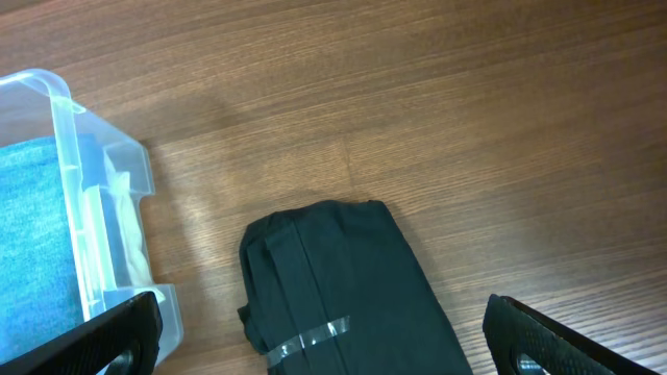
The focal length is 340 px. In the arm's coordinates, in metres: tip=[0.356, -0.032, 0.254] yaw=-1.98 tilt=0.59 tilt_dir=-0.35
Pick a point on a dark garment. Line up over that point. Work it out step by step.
Dark garment: at (329, 265)
Going straight down, the gripper lands at: (339, 261)
Gap right in the image: about -0.008 m
Gap up in the image: about -0.004 m
Image right, in the arm's axes = (cos(yaw), sin(yaw)) = (cos(-1.98), sin(-1.98)) = (-0.398, -0.917)
Image up, in the arm's axes = (-sin(yaw), cos(yaw)) = (0.917, -0.398)
Move = gap right * image right + gap up * image up = -0.008 * (-0.398, -0.917) + (-0.004) * (0.917, -0.398) = (0.000, 0.009) m
New position = tip + move = (0.356, -0.032) + (0.000, 0.009) = (0.356, -0.023) m
Distance to move = sqrt(0.000^2 + 0.009^2) = 0.009 m
Lined up to begin with (within 0.02 m)? 0.009 < 0.02, so yes
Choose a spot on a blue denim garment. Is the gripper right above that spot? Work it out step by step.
Blue denim garment: at (40, 300)
Going straight down, the gripper lands at: (339, 261)
Gap right in the image: about -0.240 m
Gap up in the image: about -0.031 m
Image right, in the arm's axes = (cos(yaw), sin(yaw)) = (cos(-1.98), sin(-1.98)) = (-0.398, -0.917)
Image up, in the arm's axes = (-sin(yaw), cos(yaw)) = (0.917, -0.398)
Move = gap right * image right + gap up * image up = -0.240 * (-0.398, -0.917) + (-0.031) * (0.917, -0.398) = (0.067, 0.232) m
New position = tip + move = (0.356, -0.032) + (0.067, 0.232) = (0.423, 0.200) m
Distance to move = sqrt(0.067^2 + 0.232^2) = 0.241 m
Lined up (within 0.02 m)? 0.241 >= 0.02, so no
